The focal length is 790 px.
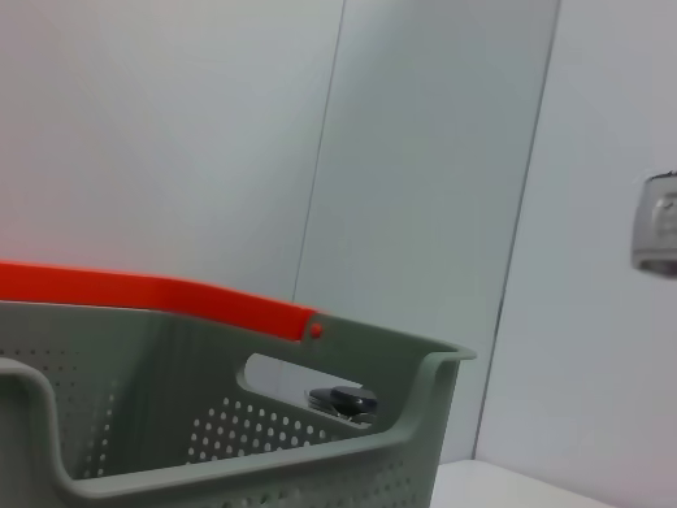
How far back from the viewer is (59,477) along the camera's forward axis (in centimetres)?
21.6

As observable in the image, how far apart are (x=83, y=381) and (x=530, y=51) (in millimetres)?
654

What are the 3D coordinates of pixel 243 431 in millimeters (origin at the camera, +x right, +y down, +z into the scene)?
(-63, 119, 522)

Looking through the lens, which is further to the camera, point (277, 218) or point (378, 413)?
point (277, 218)

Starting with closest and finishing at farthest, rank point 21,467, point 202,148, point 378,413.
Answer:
point 21,467 → point 378,413 → point 202,148

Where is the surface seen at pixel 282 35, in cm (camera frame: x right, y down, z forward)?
(-4.4, -17.3, 63.1)

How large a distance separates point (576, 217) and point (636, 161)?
0.292ft

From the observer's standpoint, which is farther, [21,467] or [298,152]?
[298,152]

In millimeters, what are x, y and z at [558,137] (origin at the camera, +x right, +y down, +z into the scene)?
(261, -139, 961)

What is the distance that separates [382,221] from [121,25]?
0.335 metres

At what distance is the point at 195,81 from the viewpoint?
574mm

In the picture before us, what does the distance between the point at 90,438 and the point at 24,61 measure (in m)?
0.243

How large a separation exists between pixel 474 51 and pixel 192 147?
1.264 feet

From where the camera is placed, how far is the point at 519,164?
0.962m

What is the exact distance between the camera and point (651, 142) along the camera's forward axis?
90.4 centimetres

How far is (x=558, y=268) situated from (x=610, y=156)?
0.141 m

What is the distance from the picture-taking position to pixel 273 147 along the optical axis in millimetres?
644

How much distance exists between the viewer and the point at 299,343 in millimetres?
513

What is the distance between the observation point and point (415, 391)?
36.5 centimetres

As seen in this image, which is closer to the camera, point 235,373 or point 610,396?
point 235,373

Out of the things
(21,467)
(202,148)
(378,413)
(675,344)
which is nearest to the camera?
(21,467)

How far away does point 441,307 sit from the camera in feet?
2.903

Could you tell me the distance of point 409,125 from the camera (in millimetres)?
779
